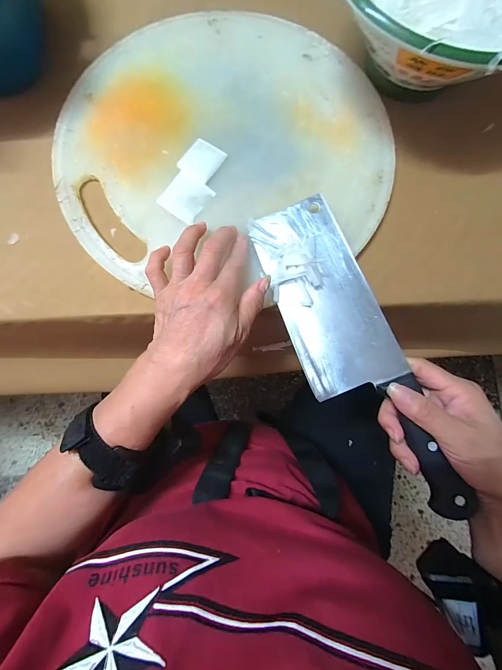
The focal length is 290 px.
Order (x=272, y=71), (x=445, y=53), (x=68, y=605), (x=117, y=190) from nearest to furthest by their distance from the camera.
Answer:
(x=68, y=605) → (x=445, y=53) → (x=117, y=190) → (x=272, y=71)

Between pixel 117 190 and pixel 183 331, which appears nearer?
pixel 183 331

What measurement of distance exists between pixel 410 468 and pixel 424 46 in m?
0.326

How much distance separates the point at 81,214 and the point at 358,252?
0.277 meters

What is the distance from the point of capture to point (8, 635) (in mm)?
149

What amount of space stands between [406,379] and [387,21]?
0.933 feet

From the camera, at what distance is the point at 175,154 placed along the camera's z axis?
294 millimetres

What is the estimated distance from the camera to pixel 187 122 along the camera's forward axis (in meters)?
0.300

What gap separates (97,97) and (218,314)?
28.6 cm

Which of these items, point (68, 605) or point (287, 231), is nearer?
point (68, 605)

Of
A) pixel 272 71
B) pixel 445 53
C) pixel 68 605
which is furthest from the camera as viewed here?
pixel 272 71

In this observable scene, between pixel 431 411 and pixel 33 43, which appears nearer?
pixel 431 411

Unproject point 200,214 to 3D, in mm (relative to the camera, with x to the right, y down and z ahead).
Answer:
(-51, -121, 287)

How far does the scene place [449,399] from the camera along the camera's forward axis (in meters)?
0.237

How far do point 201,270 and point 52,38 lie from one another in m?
0.348

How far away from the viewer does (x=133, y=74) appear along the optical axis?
305mm

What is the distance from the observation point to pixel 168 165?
29.2cm

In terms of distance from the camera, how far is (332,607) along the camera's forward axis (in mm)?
183

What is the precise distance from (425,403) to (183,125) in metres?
0.347

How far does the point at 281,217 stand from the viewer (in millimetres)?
284

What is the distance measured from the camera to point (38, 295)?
27.7 centimetres

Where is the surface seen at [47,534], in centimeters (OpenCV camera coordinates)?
(-14.1, 13.7, 20.3)

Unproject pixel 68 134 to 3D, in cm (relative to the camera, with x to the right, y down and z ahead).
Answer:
(-19.1, -21.0, 29.2)
